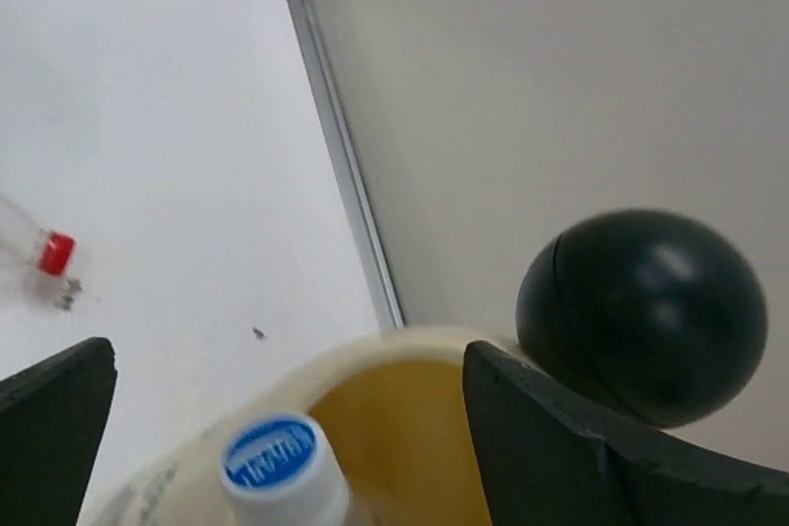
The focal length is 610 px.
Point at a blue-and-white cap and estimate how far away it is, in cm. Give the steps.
Pixel: (285, 485)
Edge pixels: (232, 508), (341, 471)
Size in the image = sqrt((341 - 232)**2 + (508 - 471)**2) = 115 px
True size ~ 3.0 cm
Distance from the camera = focal length * true size / size in the image = 610 * 3.0 / 115 = 15.9 cm
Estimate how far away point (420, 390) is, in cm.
20.9
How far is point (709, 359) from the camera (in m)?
0.168
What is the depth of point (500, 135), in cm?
58.0
